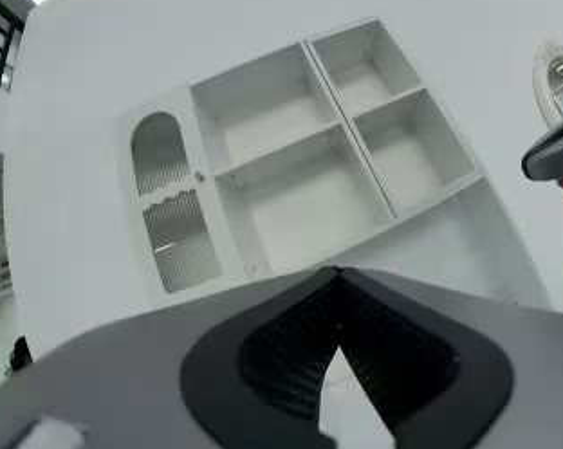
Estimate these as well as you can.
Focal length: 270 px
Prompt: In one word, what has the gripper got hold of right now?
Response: Nothing

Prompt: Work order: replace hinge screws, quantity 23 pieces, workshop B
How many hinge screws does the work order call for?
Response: 23 pieces

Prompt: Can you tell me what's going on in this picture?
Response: A gripper is facing a white cabinet with empty open compartments and a small door with ribbed panes on its left side.

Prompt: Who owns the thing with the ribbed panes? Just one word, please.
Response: Unknown

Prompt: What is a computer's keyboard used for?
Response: It is used to type text and enter commands.

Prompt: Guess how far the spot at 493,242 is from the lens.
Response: 0.767 m

